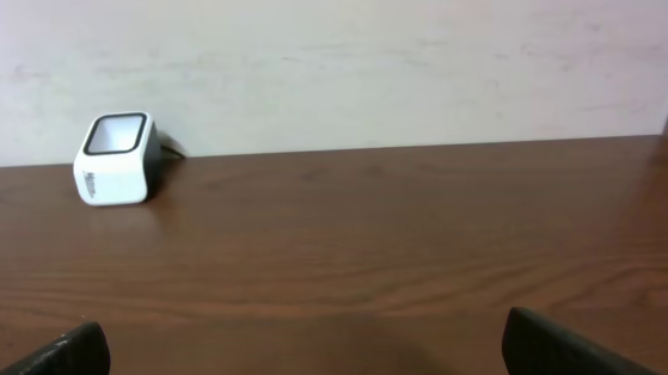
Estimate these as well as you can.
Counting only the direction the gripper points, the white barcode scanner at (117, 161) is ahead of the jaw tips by 38.1 centimetres.
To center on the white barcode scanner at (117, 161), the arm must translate left.
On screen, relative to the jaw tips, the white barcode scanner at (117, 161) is higher.
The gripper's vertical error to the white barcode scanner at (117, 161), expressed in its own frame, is 7.1 centimetres down.
